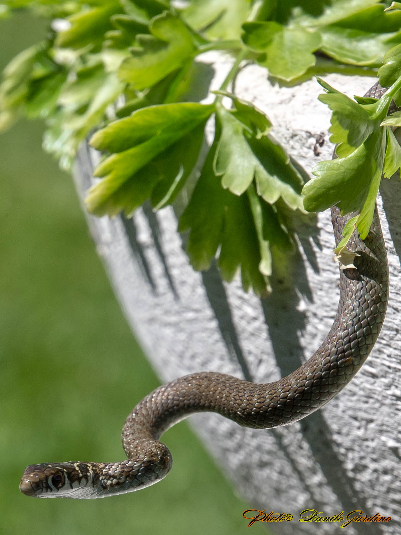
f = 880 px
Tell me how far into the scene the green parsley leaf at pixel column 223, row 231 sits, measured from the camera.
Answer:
189 mm
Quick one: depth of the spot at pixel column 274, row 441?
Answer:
211 mm
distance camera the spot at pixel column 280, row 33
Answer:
183 mm
